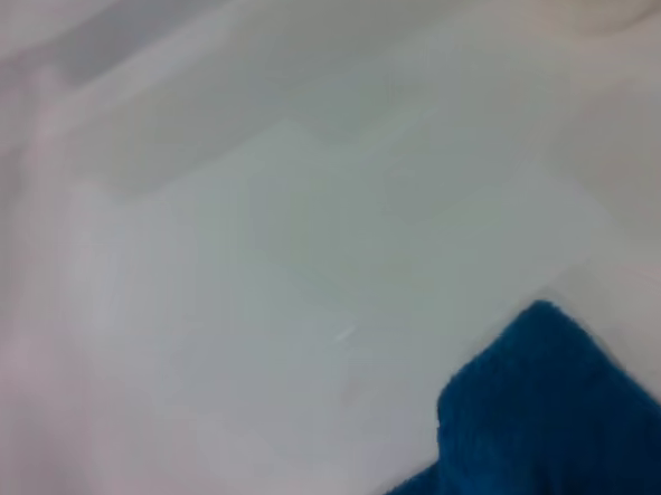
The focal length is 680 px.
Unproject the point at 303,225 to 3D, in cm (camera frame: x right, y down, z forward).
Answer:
(-1.1, -0.9, 27.6)

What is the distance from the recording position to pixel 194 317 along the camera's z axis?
278mm

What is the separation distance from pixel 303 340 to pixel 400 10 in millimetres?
149

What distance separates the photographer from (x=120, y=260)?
0.304 metres

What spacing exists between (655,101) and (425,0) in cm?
10.6

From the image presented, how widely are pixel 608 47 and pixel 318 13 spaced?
129 mm

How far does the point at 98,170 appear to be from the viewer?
1.084 feet

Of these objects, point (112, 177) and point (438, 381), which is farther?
point (112, 177)

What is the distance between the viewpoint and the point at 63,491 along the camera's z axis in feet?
0.887

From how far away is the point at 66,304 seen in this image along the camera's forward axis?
30.7cm

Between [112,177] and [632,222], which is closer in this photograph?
[632,222]

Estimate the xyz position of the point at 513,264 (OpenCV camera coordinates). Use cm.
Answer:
(6.3, 0.6, 23.1)

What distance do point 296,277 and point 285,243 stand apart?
0.017m

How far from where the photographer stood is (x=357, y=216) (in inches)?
10.48

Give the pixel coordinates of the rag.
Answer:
(563,424)

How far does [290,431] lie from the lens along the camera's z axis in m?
0.242

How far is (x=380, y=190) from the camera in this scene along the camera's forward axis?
0.266 metres
